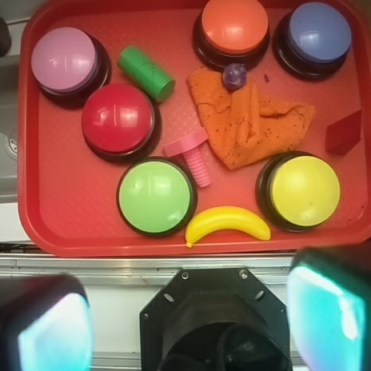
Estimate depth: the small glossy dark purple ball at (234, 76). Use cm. around 26.8 cm
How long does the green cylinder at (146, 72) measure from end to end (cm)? around 6.7 cm
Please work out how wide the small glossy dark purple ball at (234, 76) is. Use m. around 0.025 m
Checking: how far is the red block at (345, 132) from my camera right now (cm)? around 26.7 cm
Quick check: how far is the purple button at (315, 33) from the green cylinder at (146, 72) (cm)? around 18.3 cm
